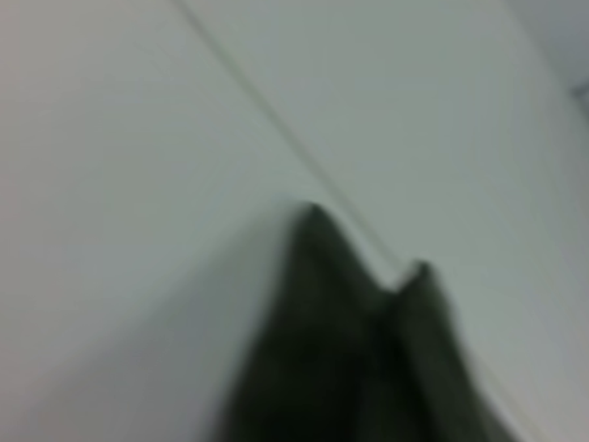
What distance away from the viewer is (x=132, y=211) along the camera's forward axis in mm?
243

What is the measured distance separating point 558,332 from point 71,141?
13.80 inches

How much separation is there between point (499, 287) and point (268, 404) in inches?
9.49

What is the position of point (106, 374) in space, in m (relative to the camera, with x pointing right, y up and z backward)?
(-0.048, -0.039, -0.201)

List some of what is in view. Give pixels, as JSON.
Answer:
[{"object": "shirt", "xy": [376, 421]}]

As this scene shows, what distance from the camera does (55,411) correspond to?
0.601ft

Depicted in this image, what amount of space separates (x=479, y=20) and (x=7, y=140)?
0.580 m

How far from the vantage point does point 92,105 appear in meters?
0.250

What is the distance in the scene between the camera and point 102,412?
0.194m

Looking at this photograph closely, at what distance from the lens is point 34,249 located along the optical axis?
0.203m

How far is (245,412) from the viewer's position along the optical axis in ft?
0.772

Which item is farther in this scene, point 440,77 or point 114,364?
point 440,77

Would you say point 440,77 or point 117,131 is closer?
point 117,131

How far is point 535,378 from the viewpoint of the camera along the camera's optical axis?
1.402 ft

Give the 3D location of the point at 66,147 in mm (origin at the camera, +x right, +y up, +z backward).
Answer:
(-67, 22, -231)

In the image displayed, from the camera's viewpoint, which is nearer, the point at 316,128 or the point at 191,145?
the point at 191,145

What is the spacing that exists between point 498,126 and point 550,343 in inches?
7.94

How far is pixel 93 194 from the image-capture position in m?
0.230
